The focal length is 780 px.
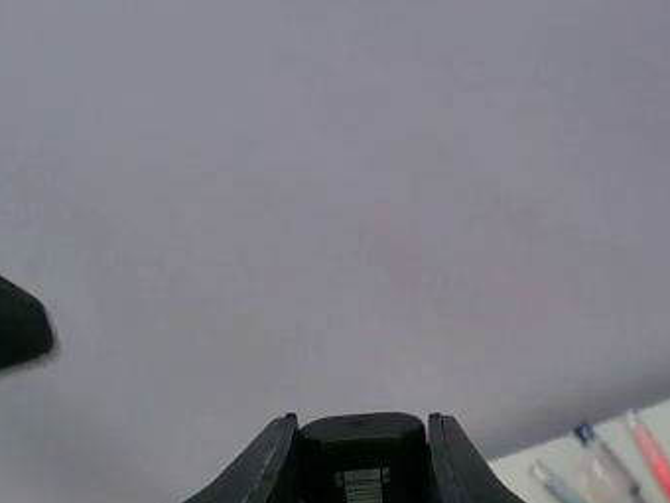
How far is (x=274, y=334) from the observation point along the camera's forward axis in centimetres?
52.2

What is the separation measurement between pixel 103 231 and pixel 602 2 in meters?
0.325

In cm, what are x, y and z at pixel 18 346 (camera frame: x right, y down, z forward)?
(-6.9, 2.1, 17.3)

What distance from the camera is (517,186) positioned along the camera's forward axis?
0.482m

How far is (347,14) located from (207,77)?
0.286 ft

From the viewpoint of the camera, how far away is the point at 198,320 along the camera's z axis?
0.519m

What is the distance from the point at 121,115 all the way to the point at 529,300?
278 mm

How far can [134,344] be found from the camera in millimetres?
526

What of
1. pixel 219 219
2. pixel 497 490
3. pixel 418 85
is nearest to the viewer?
pixel 497 490

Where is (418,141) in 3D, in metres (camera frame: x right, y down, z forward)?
(0.051, -0.065, 0.473)

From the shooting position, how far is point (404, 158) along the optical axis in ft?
1.566

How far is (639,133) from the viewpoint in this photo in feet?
1.540

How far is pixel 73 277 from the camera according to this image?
508mm

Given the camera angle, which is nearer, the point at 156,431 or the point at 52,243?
the point at 52,243

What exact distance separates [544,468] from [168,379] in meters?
0.261

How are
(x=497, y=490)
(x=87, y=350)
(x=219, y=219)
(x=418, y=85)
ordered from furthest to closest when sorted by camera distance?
1. (x=87, y=350)
2. (x=219, y=219)
3. (x=418, y=85)
4. (x=497, y=490)

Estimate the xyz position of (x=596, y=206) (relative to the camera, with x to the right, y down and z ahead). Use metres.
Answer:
(0.165, -0.029, 0.486)

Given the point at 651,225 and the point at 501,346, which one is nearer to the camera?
the point at 651,225

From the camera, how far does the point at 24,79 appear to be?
46.5cm

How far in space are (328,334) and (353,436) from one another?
387 millimetres

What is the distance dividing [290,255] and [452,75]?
0.147 meters

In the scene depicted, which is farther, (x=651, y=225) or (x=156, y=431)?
(x=156, y=431)

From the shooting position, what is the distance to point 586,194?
0.484 metres
